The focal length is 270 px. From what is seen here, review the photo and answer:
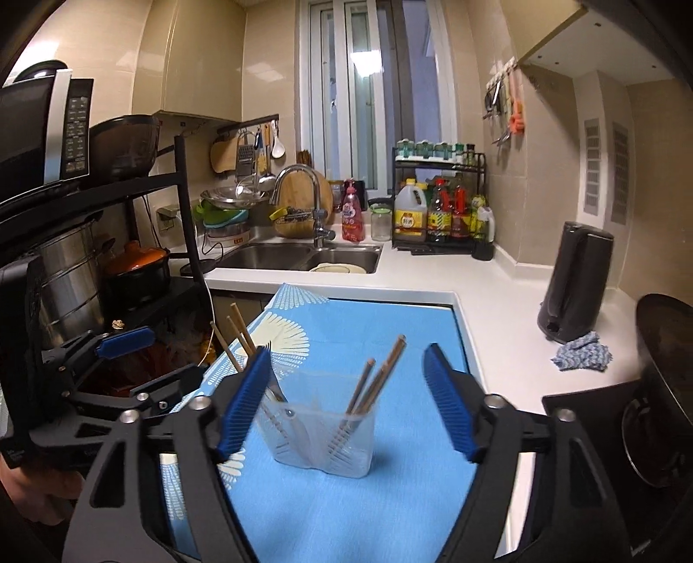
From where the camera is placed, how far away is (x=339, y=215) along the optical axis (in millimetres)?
1220

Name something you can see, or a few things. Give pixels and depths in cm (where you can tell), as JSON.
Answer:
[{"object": "dark kettle", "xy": [572, 282], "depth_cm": 36.8}, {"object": "checked rag", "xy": [583, 357]}, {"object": "orange pot", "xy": [139, 264], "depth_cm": 59.3}, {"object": "clear plastic utensil holder", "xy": [321, 433]}]

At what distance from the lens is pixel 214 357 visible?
0.910 meters

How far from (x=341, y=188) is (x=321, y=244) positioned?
29.7 centimetres

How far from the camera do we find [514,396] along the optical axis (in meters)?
0.325

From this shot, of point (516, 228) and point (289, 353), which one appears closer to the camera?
point (289, 353)

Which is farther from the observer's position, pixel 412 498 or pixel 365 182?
pixel 365 182

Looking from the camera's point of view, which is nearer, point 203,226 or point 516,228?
point 516,228

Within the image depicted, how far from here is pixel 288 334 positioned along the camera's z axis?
59.5 centimetres

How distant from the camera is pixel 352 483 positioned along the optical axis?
276 mm

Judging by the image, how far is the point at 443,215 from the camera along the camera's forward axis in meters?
0.979

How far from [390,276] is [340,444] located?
1.913 feet

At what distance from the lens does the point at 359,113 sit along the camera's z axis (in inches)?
44.34

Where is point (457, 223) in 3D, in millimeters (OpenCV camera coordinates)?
(449, -245, 997)

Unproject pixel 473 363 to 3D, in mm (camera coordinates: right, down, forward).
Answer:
(232, 146, 433)

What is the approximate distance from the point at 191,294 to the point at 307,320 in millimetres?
434

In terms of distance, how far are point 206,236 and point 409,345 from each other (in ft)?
3.569

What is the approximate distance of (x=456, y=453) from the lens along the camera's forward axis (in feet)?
0.992
